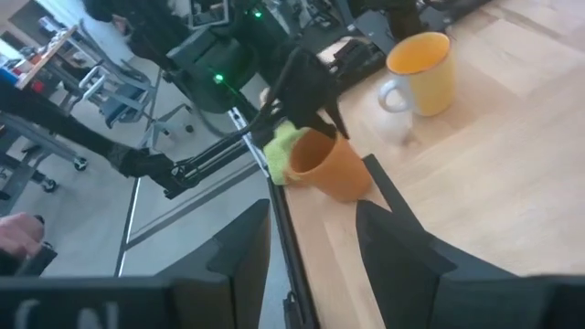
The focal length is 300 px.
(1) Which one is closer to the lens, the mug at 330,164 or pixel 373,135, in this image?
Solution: The mug at 330,164, by the look of it.
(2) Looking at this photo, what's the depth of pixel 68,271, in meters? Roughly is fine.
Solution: Estimated at 2.45 m.
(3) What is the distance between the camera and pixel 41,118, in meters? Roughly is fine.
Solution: Roughly 0.54 m from the viewpoint.
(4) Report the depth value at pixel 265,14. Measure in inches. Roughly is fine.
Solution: Approximately 13 in.
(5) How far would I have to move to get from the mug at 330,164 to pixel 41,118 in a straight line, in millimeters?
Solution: ~535 mm
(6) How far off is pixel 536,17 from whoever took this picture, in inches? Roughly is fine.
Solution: The camera is 19 in from pixel 536,17.
